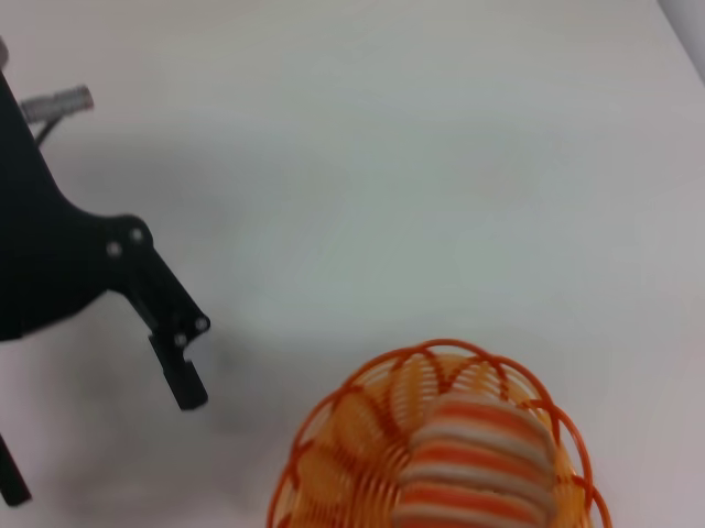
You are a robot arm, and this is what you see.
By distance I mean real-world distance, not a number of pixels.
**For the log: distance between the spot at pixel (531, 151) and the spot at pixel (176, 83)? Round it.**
9 inches

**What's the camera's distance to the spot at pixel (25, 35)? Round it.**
16 inches

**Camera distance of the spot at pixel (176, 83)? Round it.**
16 inches

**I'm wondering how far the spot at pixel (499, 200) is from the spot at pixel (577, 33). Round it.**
7 inches

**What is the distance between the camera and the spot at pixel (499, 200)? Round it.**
16 inches

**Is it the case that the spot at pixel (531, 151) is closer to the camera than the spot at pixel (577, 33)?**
Yes

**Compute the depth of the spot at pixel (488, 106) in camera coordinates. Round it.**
18 inches

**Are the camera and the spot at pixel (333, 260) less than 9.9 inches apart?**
No

